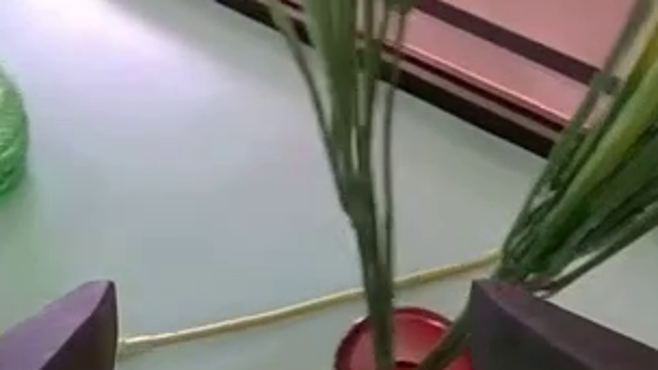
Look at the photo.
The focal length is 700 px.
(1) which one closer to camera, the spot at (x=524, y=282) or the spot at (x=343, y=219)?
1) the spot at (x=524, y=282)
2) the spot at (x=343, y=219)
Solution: 1
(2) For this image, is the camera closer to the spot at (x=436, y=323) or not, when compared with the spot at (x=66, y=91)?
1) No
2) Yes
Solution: 2
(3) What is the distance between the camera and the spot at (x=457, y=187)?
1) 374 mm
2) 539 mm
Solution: 1
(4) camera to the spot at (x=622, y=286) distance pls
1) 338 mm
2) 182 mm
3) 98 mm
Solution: 1
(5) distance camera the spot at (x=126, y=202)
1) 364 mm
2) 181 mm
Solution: 1
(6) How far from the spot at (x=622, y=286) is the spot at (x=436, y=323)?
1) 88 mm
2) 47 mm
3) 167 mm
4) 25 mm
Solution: 3
